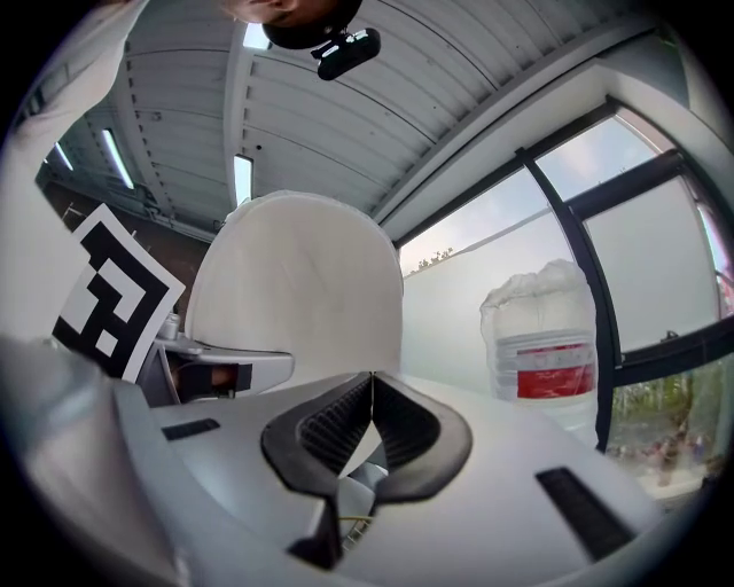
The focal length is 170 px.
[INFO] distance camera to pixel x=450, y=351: 1.158 meters.
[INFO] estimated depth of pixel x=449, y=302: 1.295 meters.
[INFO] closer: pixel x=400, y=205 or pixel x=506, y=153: Pixel x=506, y=153.
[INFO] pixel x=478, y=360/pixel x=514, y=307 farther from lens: Pixel x=478, y=360.
